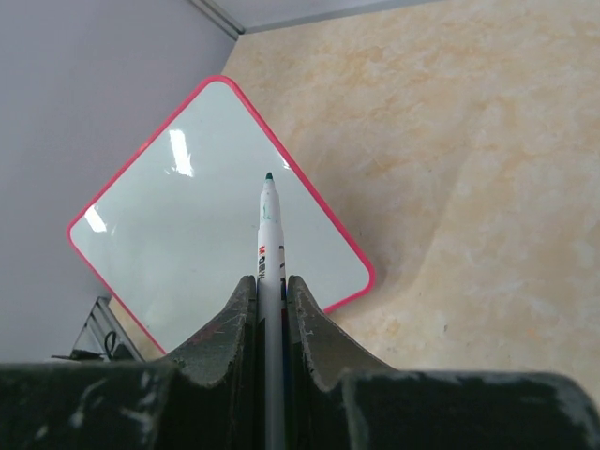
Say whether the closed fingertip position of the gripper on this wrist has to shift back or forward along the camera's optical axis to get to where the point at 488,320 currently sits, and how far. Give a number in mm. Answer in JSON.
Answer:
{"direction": "forward", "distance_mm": 228}

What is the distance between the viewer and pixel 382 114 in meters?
0.56

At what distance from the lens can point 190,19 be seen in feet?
3.05

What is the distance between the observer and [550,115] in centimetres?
40.6

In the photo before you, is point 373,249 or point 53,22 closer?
point 373,249

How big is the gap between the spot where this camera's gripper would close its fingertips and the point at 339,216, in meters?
0.40

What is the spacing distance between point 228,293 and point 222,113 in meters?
0.22

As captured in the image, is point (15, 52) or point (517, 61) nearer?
point (517, 61)

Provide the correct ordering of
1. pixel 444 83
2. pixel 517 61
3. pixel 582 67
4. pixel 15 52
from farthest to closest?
1. pixel 15 52
2. pixel 444 83
3. pixel 517 61
4. pixel 582 67

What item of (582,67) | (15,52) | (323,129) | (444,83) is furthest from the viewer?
(15,52)

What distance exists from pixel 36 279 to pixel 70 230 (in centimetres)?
43.1

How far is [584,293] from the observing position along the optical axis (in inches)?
13.23

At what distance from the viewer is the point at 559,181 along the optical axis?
37.9cm

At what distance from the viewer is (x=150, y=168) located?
0.46 meters

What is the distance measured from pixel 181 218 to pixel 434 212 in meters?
0.29

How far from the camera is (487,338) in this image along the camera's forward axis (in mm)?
373

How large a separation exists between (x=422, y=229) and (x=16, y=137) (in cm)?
78.7

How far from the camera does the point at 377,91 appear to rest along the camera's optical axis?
0.58 meters

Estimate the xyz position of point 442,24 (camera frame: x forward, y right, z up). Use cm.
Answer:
(54.5, 18.9, 26.7)

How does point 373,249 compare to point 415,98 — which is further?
point 415,98

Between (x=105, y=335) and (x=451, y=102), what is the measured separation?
0.81 meters

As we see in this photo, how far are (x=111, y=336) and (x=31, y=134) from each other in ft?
1.46

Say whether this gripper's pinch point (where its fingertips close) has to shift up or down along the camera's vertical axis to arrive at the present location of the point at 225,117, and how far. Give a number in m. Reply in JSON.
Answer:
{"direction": "up", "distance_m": 0.131}

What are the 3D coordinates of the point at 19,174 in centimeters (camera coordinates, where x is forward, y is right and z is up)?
(79.5, -56.7, 10.1)

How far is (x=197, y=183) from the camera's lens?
1.490 ft

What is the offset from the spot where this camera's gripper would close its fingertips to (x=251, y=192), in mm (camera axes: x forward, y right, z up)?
(290, -44, 56)

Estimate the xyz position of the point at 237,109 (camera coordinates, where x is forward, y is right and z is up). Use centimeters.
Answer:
(40.5, -6.3, 11.6)
